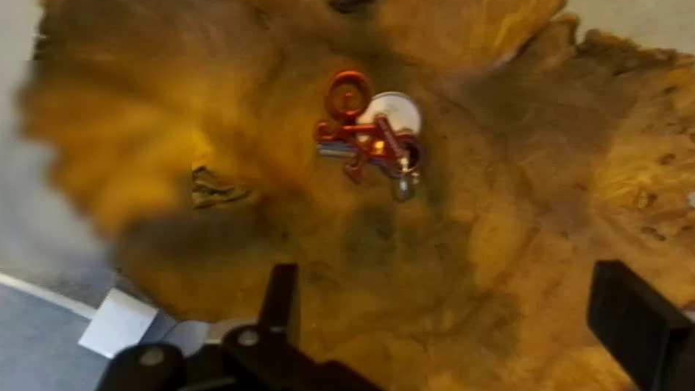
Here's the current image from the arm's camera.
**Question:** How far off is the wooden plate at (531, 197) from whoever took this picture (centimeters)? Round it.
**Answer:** 27 centimeters

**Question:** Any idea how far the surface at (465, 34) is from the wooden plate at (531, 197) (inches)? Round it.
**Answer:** 4 inches

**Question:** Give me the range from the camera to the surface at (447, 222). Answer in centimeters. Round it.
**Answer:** 28 centimeters

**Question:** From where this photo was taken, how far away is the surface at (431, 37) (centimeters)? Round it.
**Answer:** 24 centimeters

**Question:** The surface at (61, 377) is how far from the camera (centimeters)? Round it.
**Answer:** 30 centimeters

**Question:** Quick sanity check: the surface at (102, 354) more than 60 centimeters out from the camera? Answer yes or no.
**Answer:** No

